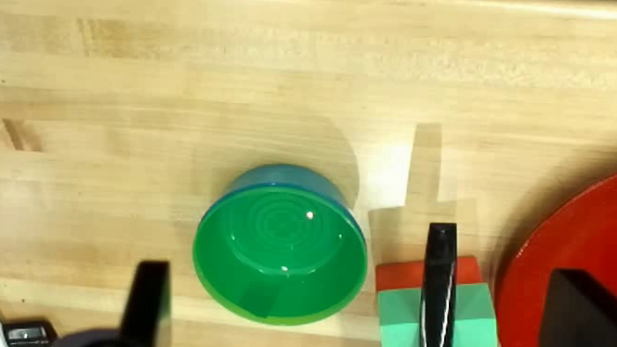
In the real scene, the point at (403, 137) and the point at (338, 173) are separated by 0.052 metres, point to point.
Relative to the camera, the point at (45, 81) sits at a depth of 0.457 metres.
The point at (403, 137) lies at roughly 0.471 metres from the camera.
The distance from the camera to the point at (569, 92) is 0.450 metres.
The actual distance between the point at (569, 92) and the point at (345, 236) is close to 0.168 metres.
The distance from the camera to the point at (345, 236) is 0.479 metres.
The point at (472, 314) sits 0.462 metres from the camera.
